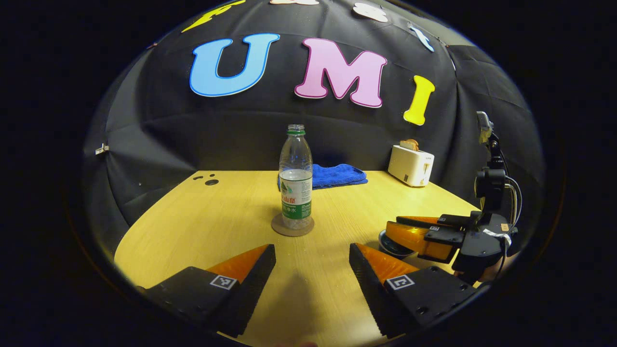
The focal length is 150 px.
### The boxy white toaster at pixel (410, 166): which way does the bottle at pixel (294, 163) have to move to get there, right or left?
right

### I'm curious, is the bottle at pixel (294, 163) wider than 13 centimeters? Answer yes or no.
no

### Is the boxy white toaster at pixel (410, 166) to the left or right of the coaster at pixel (281, 229) in the image?
right

### What displacement of the bottle at pixel (294, 163), in camera-frame left/right, up/down and forward/back, would make it coincide with the soft blue cloth at pixel (341, 175)? (in centimeters) Use signs: + is right and down and forward.
15.6, 2.1, 35.3

### Would you say the bottle at pixel (294, 163) is farther from the viewer than the boxy white toaster at pixel (410, 166), or closer to the viewer?
closer

### To get the coaster at pixel (281, 229) to the bottle at pixel (294, 163), which way does it have to go in the frame: down or up?
up

